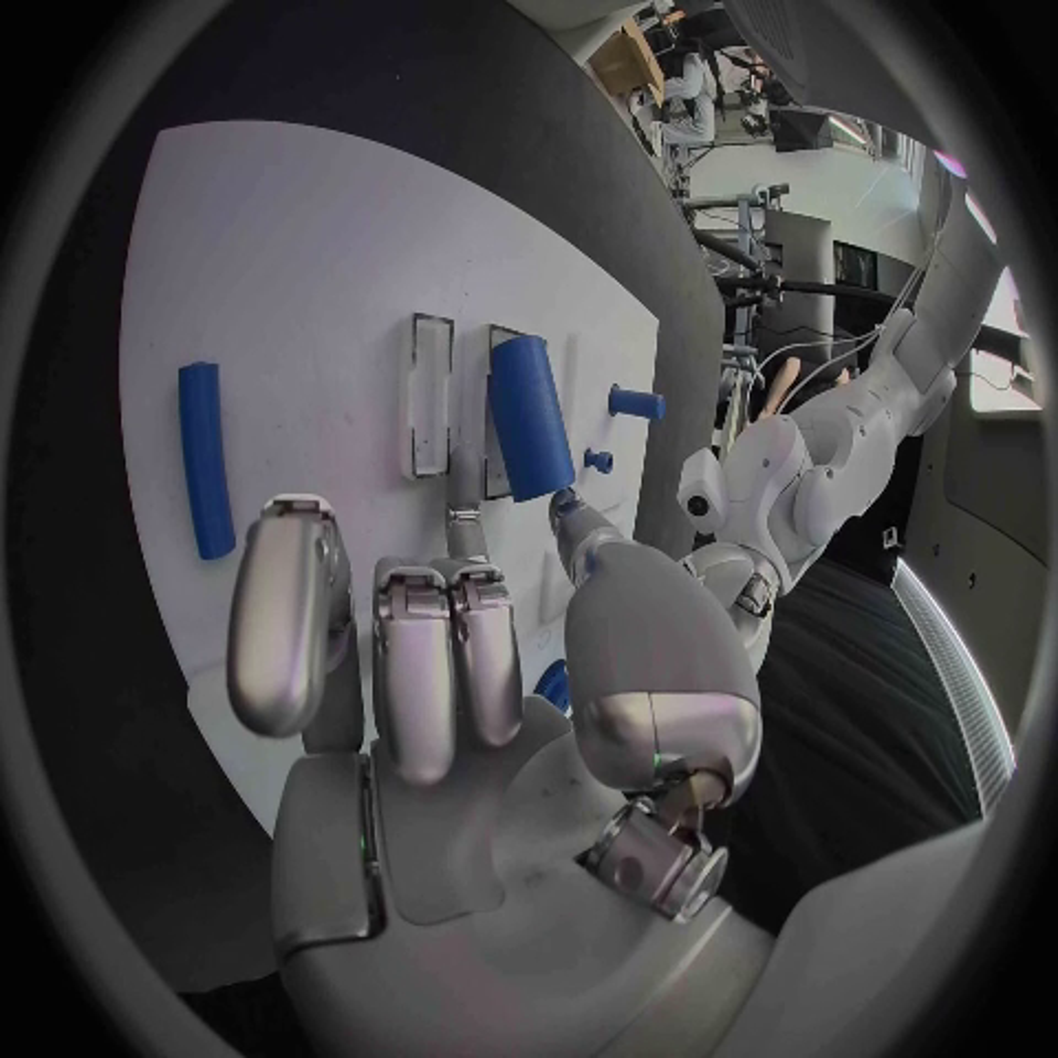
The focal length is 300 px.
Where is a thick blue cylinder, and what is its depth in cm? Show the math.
Location: (523, 397)
Endpoints: (496, 425), (561, 410)
Size in pixels = √((561 − 496)² + (425 − 410)²) = 67 px
True size ≈ 3.0 cm
Depth = focal length × true size / size in pixels = 300 × 3.0 / 67 = 13.4 cm
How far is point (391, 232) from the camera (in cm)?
9.4
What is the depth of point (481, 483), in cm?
13.8
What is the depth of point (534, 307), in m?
0.156
